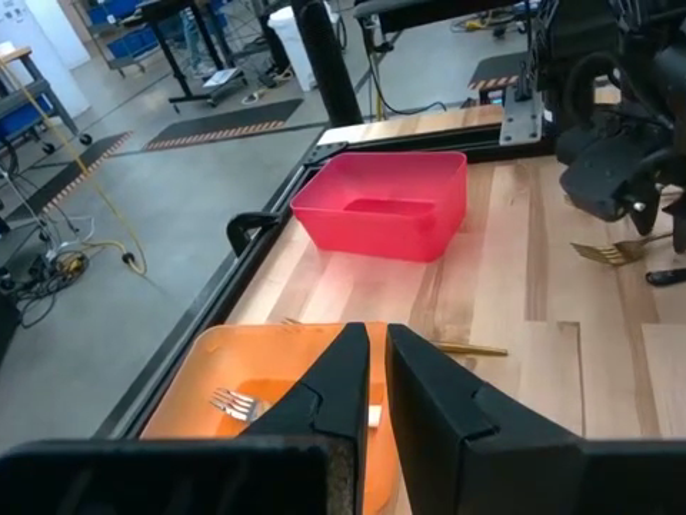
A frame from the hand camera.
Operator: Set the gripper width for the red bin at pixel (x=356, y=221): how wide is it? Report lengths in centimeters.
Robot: 20.2 centimeters
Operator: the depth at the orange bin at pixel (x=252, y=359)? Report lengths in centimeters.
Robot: 43.3 centimeters
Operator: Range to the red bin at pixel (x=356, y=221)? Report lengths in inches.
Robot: 19.8 inches
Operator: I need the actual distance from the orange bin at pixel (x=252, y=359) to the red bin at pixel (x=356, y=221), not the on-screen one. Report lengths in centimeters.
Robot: 18.3 centimeters
